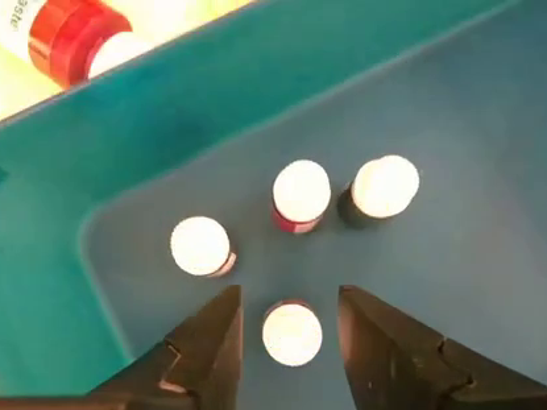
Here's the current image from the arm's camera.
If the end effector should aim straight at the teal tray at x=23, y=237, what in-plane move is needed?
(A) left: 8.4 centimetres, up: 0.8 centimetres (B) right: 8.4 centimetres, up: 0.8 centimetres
(A)
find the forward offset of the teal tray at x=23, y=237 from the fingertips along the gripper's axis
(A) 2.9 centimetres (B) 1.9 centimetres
(A)
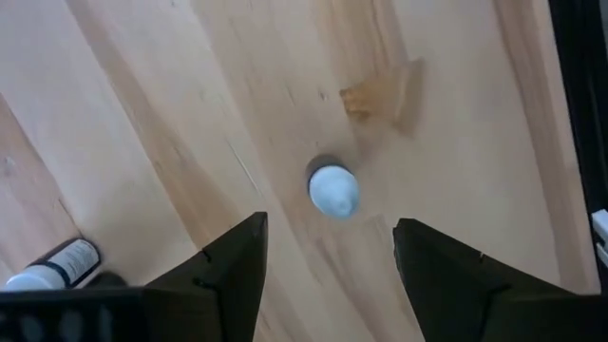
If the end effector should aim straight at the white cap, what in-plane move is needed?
left: 0.1 centimetres, up: 1.2 centimetres
